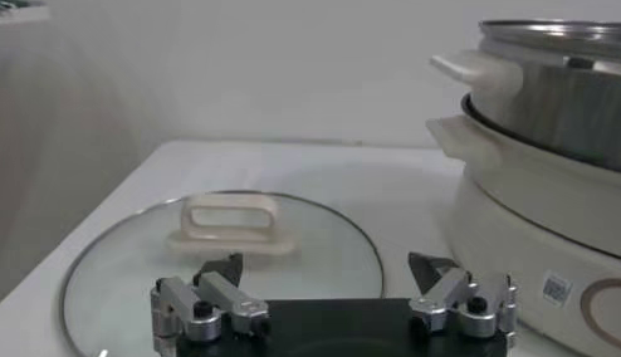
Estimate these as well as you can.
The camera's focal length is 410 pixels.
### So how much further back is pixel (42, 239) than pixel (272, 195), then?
281mm.

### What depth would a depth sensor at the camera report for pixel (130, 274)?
373mm.

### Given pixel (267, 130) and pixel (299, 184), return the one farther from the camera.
Pixel (267, 130).

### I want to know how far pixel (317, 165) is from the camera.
617mm.

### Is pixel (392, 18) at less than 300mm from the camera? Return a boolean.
False

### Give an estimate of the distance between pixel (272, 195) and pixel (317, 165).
120mm.

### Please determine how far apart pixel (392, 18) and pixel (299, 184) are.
289mm.

